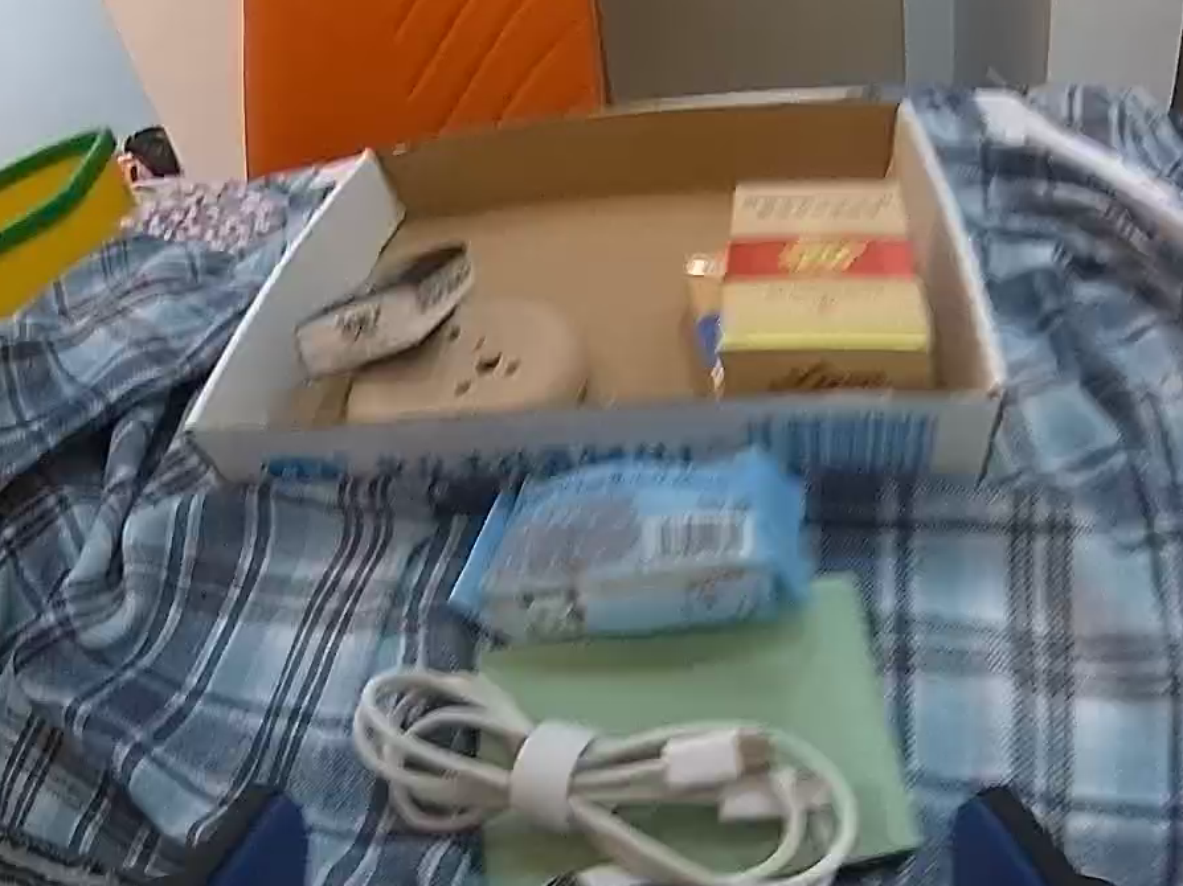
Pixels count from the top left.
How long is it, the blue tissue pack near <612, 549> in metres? 0.085 m
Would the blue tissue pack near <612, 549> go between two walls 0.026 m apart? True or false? false
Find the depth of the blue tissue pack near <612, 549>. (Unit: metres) 0.183 m
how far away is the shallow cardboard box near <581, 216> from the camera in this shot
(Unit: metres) 0.328 m
